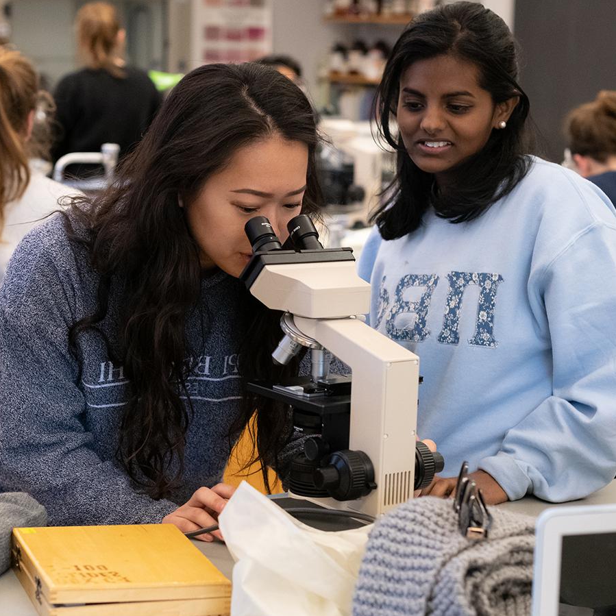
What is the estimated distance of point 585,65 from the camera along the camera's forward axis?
5.09m

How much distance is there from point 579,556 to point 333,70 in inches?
251

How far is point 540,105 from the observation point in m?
5.31

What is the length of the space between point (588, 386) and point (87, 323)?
675mm

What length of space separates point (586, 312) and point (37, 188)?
159 centimetres

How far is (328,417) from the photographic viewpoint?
1.09 meters

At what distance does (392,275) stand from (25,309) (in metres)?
0.62

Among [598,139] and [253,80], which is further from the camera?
[598,139]

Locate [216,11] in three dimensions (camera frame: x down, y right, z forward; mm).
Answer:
(-2027, -627, 6676)

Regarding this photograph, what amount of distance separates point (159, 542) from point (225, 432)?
1.22 feet

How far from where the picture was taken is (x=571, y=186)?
142 cm

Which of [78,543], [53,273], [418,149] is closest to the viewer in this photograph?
[78,543]

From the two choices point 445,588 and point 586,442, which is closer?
point 445,588

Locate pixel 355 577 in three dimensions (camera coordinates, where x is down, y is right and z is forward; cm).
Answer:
(26, 5, 95)

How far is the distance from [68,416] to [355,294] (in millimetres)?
440

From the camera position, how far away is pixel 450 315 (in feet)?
4.84

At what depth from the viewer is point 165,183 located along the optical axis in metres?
1.31

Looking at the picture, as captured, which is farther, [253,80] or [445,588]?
[253,80]

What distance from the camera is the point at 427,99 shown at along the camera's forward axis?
4.90 feet

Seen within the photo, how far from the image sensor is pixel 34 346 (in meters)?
1.26

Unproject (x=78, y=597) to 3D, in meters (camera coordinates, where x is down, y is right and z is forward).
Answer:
(0.28, -0.23, 0.96)

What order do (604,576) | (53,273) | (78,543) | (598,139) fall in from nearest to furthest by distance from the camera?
(604,576), (78,543), (53,273), (598,139)

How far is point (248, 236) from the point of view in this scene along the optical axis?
1.19 m
